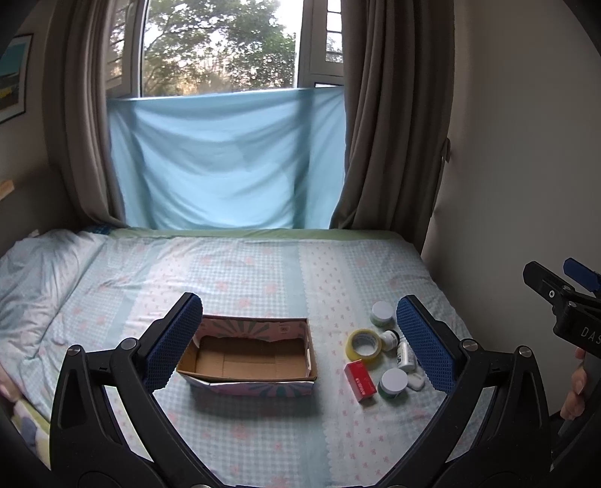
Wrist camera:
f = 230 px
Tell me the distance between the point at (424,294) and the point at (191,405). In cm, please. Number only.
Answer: 81.5
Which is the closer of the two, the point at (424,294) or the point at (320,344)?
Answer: point at (320,344)
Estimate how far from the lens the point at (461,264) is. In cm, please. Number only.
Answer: 81.5
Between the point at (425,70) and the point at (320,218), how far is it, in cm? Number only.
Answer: 94.2
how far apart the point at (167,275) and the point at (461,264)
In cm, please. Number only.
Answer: 119.4
